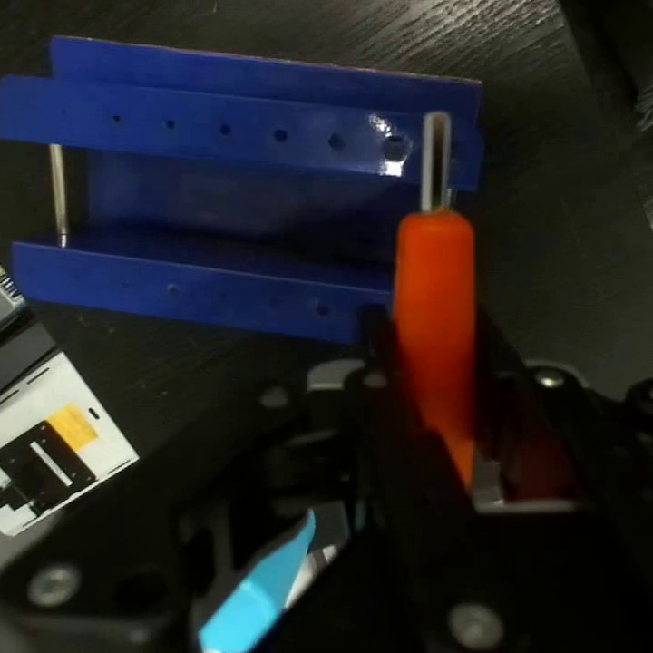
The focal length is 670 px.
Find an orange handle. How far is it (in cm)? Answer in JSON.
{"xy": [434, 299], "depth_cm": 15.0}
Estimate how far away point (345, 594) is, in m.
0.082
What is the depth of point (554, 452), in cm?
10.7
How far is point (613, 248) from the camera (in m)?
0.381
